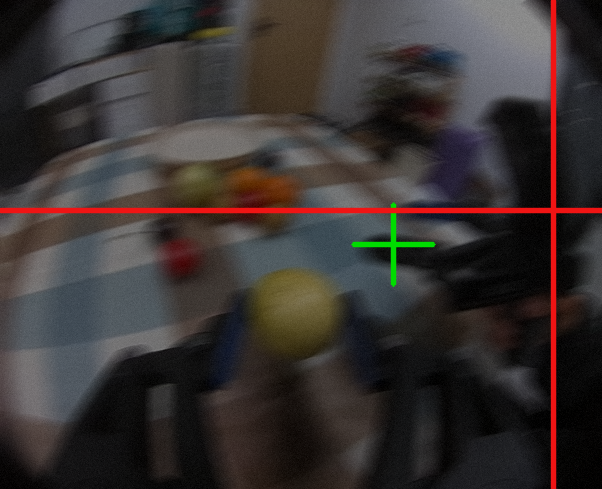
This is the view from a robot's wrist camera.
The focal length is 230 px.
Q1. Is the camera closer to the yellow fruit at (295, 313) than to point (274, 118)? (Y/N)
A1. Y.

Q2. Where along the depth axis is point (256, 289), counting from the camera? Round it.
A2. About 11 cm.

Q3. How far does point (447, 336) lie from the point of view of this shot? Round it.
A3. About 17 cm.

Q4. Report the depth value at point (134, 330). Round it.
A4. About 13 cm.

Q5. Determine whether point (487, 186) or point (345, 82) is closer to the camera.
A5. Point (487, 186).

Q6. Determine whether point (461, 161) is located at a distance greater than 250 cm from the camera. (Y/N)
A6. N.

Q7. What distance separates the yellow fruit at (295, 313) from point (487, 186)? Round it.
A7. About 165 cm.

